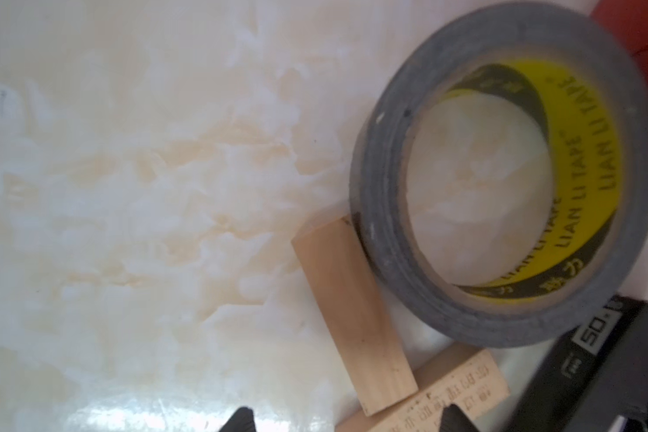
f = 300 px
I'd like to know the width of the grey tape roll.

103 mm

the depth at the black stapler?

121 mm

